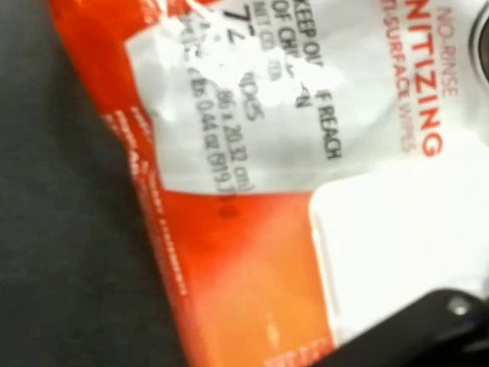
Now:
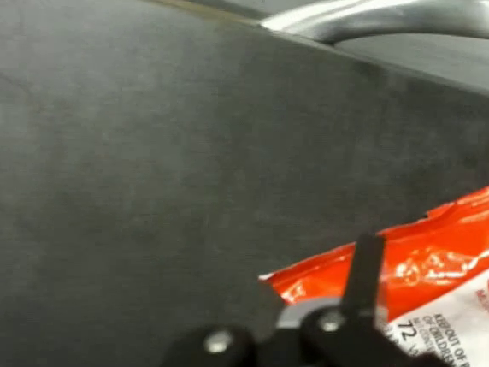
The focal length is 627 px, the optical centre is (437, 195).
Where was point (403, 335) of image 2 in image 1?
[229, 36]
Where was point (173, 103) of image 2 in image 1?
out of view
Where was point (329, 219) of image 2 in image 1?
out of view
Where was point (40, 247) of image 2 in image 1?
out of view
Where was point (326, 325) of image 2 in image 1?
on the gripper
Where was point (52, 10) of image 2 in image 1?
out of view
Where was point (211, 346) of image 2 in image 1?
on the gripper
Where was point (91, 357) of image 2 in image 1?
out of view
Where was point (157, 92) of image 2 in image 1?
out of view
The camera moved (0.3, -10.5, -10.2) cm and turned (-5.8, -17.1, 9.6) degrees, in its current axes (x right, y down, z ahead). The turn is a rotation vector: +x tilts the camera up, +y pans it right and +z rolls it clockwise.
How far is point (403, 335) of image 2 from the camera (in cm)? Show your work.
Same point in image 1: (229, 36)
Lens distortion: small
Without the rotation = (229, 36) rotated by (5.8, 17.1, -9.6) degrees = (392, -1)
Parallax in y = -1 − 335 = -336 px
Pixels from centre = -1 − 195 = -196 px
Depth = (focal length × move down − pixels from centre × move ahead) / parallax = (627 × (-10.5) − (-196) × (-10.2)) / (-336) = (-6583.5 − 1999.2) / (-336) = -8582.7 / (-336) = 25.5 cm
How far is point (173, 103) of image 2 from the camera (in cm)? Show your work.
Same point in image 1: out of view, so can't triangulate
Depth by eye ≈ 26.4 cm
